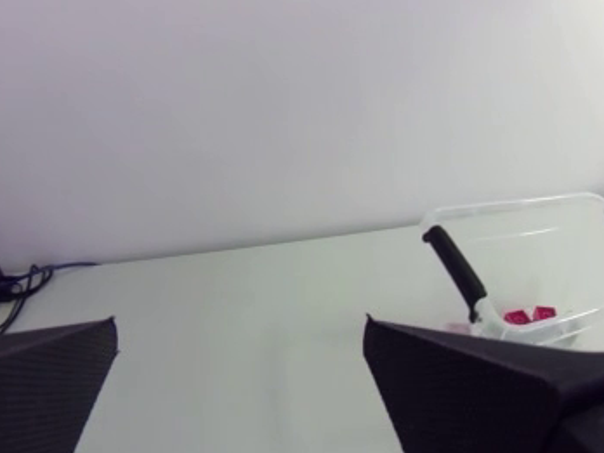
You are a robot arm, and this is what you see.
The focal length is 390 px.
distance camera the point at (72, 129) -> around 52.5cm
depth of the point at (179, 446) -> around 35.6cm
Check if the point at (391, 186) is closer to camera than the point at (35, 78). -> nope
What's the camera's distance to the point at (367, 269)? -> around 61.0cm
depth of the point at (256, 125) -> around 58.5cm
